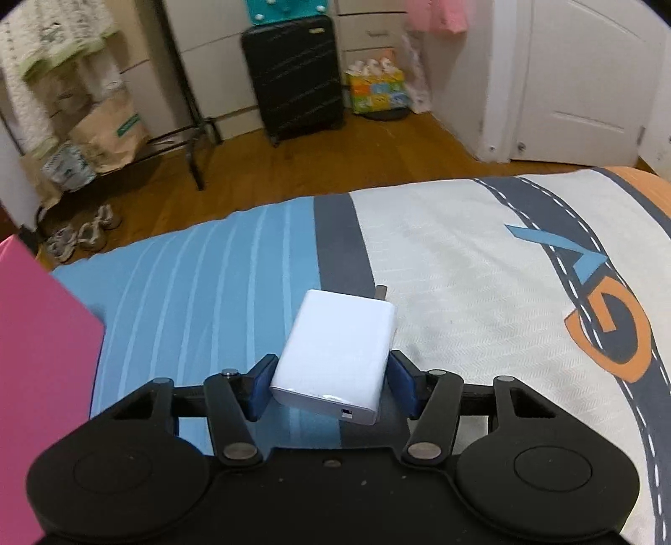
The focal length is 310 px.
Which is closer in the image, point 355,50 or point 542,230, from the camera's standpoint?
point 542,230

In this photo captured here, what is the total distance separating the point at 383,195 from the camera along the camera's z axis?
0.789ft

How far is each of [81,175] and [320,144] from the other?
109.4 centimetres

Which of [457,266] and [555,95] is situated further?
[555,95]

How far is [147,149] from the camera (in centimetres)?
124.3

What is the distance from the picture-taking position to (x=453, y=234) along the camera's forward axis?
7.63 inches

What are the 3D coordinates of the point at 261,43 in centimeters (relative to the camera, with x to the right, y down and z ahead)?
(-25.8, -90.9, 86.4)

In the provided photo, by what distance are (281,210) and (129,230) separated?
43.15 inches

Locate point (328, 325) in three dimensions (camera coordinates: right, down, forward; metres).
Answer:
(-0.001, 0.016, 0.133)

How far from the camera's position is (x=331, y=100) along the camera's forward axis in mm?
1133

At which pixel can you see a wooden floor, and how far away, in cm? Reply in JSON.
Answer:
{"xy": [335, 159], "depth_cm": 110.2}

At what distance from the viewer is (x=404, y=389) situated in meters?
0.10

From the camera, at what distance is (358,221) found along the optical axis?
8.74 inches

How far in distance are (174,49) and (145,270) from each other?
134.4 centimetres

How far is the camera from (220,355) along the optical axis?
0.17m

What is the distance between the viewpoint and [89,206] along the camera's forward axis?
1221 millimetres

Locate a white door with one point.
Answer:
[586, 79]

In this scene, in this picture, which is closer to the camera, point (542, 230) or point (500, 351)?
point (500, 351)

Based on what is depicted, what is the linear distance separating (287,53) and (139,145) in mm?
738
